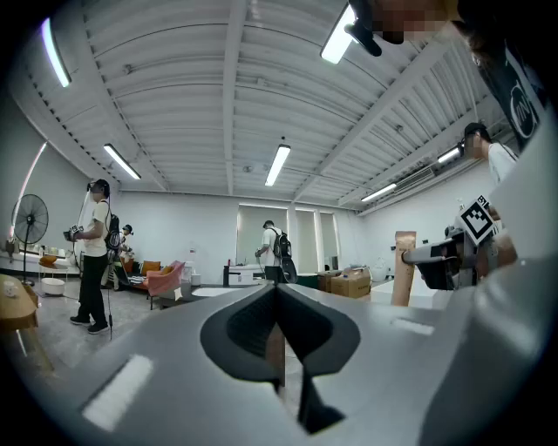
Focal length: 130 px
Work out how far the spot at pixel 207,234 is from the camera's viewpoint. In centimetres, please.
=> 336.9 cm
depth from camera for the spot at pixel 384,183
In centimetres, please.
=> 345.9 cm
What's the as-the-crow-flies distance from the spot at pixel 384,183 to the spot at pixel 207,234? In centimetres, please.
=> 558.8 cm
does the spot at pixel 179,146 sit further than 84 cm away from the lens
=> Yep
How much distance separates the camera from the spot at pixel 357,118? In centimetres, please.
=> 162.6 cm
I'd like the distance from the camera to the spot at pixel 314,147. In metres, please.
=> 2.334 m
